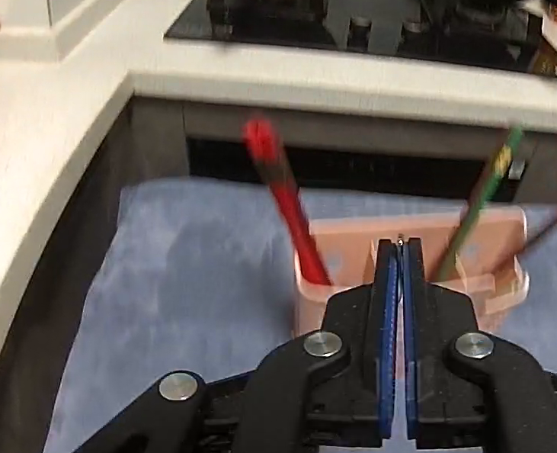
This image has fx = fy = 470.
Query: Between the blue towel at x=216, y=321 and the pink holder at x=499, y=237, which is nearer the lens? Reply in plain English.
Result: The pink holder is the nearer one.
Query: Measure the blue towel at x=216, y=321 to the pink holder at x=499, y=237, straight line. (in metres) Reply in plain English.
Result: Approximately 0.27 m.
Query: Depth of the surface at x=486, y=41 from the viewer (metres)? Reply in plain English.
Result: The camera is 0.78 m from the surface at x=486, y=41.
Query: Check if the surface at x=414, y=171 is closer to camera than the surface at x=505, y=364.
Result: No
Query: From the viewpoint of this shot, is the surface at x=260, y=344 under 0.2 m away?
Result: No
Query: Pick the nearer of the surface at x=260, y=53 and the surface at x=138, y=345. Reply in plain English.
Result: The surface at x=138, y=345 is closer to the camera.
